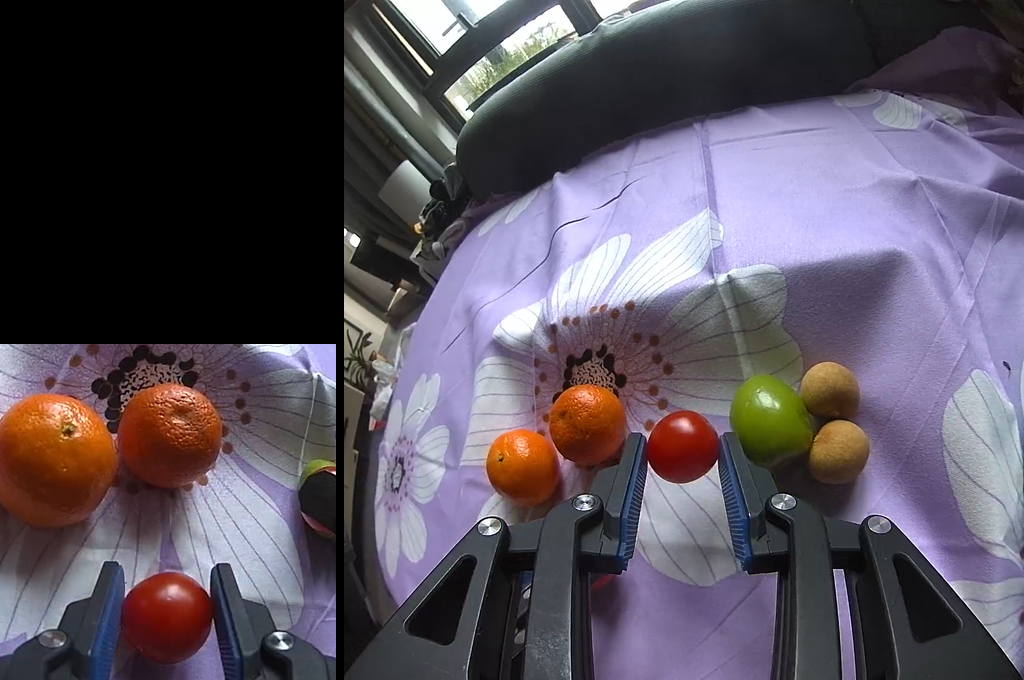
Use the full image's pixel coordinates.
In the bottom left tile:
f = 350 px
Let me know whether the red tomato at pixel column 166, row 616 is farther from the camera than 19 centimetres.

Nope

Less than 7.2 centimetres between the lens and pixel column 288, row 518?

Nope

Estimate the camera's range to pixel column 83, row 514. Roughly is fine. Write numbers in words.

Eleven centimetres

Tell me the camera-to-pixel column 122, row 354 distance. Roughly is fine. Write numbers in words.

Fifteen centimetres

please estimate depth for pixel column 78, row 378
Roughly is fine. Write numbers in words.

Fourteen centimetres

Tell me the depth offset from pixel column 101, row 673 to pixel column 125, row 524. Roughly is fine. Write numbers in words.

Six centimetres

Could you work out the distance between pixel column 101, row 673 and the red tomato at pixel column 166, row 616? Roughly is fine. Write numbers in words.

Three centimetres

